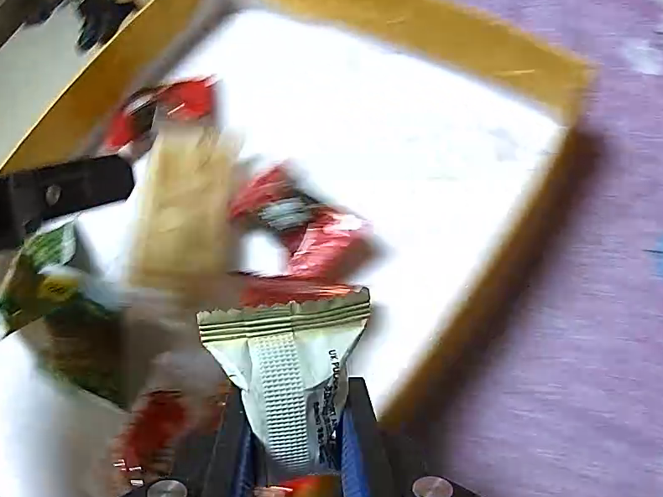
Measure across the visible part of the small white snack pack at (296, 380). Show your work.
True size ≈ 3.5 cm
Edge pixels: (283, 304), (312, 472)
Size in the image = √((312 − 283)² + (472 − 304)²) = 170 px
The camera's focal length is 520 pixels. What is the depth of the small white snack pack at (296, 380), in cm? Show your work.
Depth = focal length × true size / size in the image = 520 × 3.5 / 170 = 10.7 cm
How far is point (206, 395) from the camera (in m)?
0.191
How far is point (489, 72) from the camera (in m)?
0.204
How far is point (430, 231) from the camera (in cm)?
19.8
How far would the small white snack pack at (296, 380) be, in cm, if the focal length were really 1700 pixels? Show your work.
Depth = focal length × true size / size in the image = 1700 × 3.5 / 170 = 35.0 cm
